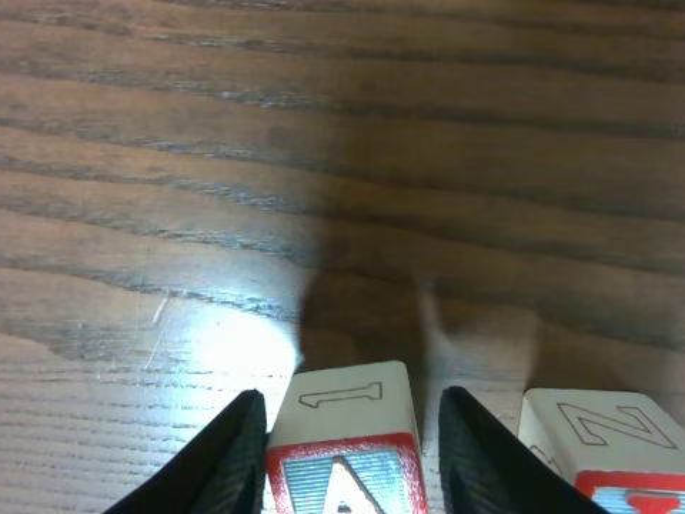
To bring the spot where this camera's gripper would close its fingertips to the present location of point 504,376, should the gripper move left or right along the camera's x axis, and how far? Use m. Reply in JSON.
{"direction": "right", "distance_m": 0.039}

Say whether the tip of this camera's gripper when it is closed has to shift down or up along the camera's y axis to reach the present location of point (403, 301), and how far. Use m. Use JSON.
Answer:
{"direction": "up", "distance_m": 0.023}

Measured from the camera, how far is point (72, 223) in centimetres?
11.4

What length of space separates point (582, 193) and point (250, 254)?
0.257 ft

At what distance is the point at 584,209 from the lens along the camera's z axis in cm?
10.4

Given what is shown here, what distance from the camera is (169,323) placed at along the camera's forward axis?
0.386 ft

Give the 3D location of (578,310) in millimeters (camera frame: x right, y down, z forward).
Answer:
(56, 13, 109)

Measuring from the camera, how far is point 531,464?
0.065 metres

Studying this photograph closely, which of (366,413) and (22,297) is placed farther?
(22,297)

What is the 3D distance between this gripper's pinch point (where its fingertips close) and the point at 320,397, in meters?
0.008

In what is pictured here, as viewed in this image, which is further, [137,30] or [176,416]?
[176,416]

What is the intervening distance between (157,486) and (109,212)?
73 mm

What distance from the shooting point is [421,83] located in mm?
101

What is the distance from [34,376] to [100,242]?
0.143 feet

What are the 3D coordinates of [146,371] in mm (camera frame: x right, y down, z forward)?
(-51, 30, 121)

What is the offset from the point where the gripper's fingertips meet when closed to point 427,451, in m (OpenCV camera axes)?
(0.022, 0.017, 0.026)

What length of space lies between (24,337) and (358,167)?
98 millimetres

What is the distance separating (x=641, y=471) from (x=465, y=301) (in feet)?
0.154

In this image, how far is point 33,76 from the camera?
0.106m

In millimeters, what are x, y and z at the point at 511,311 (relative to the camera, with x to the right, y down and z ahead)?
(41, 13, 111)

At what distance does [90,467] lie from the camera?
0.129m

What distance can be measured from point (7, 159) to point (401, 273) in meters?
0.099

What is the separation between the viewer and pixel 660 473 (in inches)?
3.31

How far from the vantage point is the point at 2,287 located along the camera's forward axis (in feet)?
0.390
